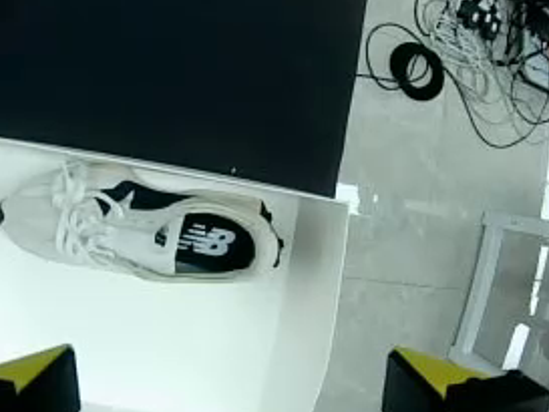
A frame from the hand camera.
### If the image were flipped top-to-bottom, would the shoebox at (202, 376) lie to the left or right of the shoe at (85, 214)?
right

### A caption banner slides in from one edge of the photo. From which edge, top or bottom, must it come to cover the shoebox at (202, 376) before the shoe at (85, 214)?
bottom

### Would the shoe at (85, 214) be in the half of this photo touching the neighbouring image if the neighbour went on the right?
no

